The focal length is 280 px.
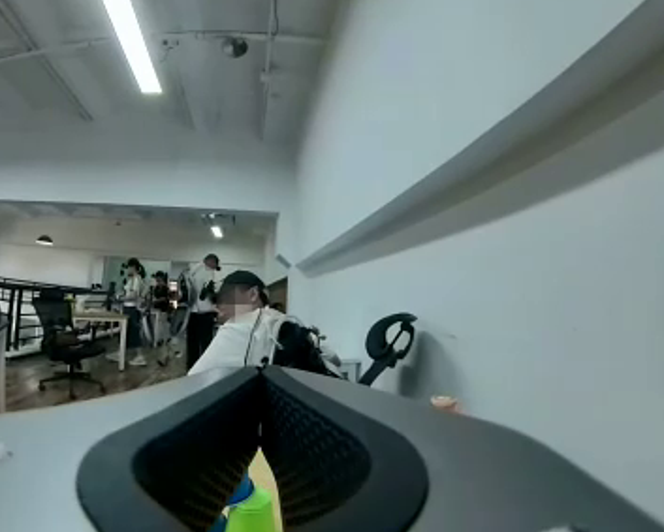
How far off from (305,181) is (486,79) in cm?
226.4

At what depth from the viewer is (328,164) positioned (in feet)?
6.328

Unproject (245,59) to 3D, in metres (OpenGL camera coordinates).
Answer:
(-0.720, 1.898, -2.089)

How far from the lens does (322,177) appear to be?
2.074 meters

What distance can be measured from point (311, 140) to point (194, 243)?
3151mm

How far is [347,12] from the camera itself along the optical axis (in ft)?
4.561

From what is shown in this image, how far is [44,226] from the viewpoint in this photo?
347.0 centimetres

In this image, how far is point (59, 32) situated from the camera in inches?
50.39

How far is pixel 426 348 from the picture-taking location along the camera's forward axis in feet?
3.672

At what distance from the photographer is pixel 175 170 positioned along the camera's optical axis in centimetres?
291.3

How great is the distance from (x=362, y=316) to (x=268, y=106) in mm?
2350

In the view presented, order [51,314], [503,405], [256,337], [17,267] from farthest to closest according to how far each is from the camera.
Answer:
[17,267], [51,314], [256,337], [503,405]

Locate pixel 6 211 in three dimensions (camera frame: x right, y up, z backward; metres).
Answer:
(-6.123, 0.851, -3.109)

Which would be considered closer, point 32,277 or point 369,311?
point 369,311

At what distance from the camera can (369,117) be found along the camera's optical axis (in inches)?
49.02

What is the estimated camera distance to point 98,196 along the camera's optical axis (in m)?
2.589

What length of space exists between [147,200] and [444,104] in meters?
3.245

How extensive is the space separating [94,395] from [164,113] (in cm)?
335.1

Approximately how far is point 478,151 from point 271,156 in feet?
9.914

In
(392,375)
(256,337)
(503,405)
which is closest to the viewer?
(503,405)

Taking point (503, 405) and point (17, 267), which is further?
point (17, 267)

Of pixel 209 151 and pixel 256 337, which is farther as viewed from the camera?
pixel 209 151

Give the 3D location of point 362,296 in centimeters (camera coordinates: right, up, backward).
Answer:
(18.4, -18.3, -175.4)
